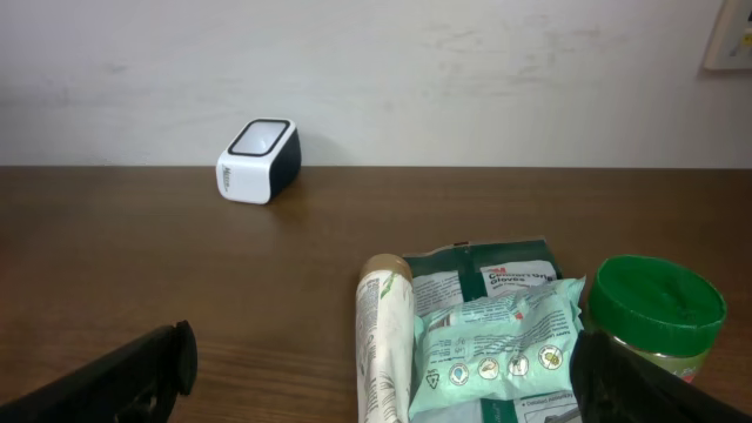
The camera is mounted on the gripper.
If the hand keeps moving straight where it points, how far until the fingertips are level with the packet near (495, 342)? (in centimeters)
About 11.2 centimeters.
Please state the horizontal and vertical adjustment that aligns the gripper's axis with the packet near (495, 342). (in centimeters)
The gripper should go 7.6 centimeters right and 10.4 centimeters down.
